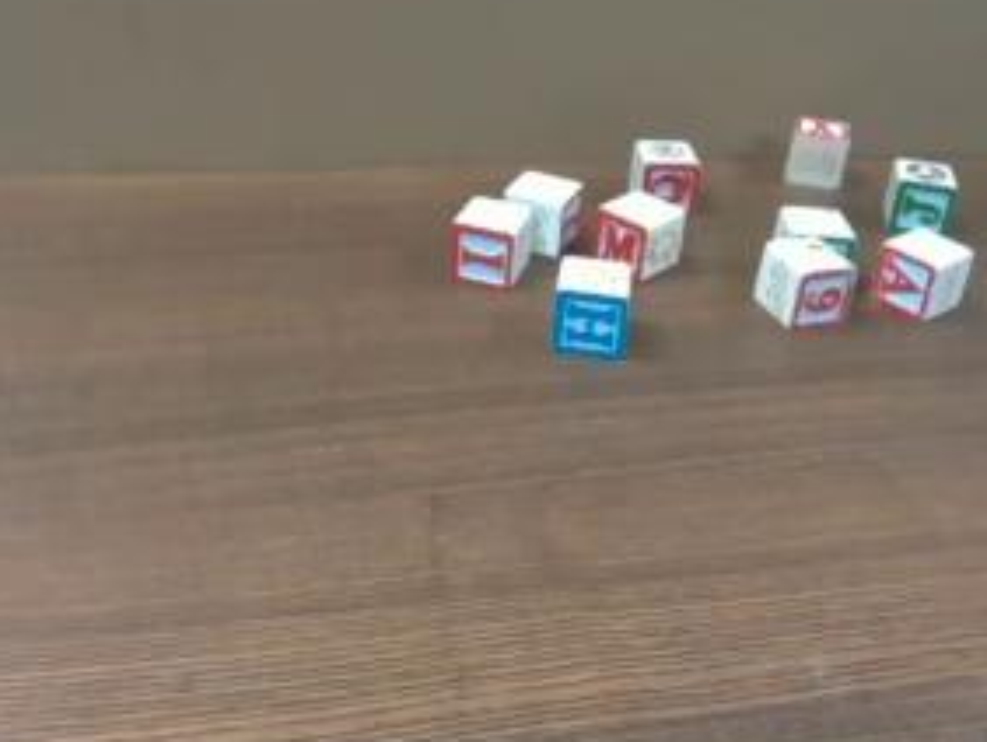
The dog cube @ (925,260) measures 0.042 m across.
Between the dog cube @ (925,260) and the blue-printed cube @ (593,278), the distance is 0.156 m.
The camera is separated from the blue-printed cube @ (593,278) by 0.468 m.
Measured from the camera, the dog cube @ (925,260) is 0.505 m away.
